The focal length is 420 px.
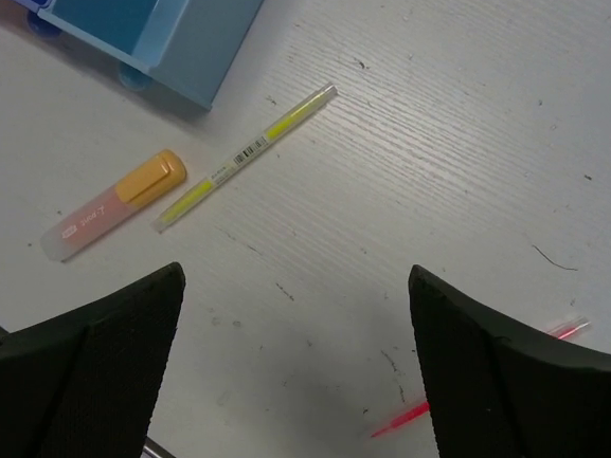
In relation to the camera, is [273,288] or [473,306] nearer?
[473,306]

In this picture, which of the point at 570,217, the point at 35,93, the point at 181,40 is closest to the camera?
the point at 181,40

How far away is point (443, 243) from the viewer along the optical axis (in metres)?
0.253

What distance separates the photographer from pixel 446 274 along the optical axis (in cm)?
25.2

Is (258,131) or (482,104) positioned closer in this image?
(482,104)

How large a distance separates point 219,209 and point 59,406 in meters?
0.208

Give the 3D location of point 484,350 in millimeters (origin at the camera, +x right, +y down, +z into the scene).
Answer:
(36, 25, 83)

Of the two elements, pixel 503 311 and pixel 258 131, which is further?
pixel 258 131

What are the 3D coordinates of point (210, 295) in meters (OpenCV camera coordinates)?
(-0.065, 0.045, 0.283)

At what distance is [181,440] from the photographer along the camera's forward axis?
289 millimetres

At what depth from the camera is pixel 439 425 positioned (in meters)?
0.113

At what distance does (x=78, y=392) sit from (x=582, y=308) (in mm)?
259

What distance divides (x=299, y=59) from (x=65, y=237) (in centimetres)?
20.2

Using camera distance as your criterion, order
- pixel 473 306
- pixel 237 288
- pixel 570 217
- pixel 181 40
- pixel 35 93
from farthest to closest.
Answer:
1. pixel 35 93
2. pixel 237 288
3. pixel 570 217
4. pixel 181 40
5. pixel 473 306

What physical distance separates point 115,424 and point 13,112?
305 mm

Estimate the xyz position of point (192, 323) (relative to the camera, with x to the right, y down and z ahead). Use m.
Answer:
(-0.078, 0.065, 0.286)

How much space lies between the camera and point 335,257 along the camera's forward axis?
266mm

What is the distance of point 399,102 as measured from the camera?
0.841 ft

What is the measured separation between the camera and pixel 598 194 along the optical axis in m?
0.235

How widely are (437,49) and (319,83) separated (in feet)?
0.248

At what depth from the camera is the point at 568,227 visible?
238 mm

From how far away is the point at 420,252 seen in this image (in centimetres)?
25.5

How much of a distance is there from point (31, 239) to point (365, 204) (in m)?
0.249
